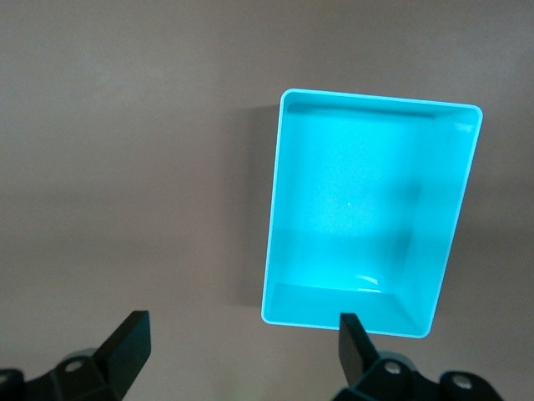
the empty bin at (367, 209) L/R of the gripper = right
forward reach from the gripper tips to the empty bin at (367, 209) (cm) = 31.1
